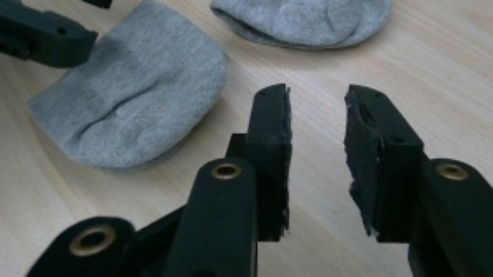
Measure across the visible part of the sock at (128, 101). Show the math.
Physical span ≈ 7.3 cm
Opposite edges: (68, 155), (204, 35)
Span in the image = sqrt((204 - 68)^2 + (155 - 35)^2) = 181 px
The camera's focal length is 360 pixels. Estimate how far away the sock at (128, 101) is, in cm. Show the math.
Depth = focal length * physical span / span in the image = 360 * 7.3 / 181 = 14.5 cm
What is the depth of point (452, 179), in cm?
6.7
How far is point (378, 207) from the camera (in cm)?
7.7
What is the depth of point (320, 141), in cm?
15.7
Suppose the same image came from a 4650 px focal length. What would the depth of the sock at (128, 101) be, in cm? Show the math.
Depth = focal length * physical span / span in the image = 4650 * 7.3 / 181 = 187.5 cm
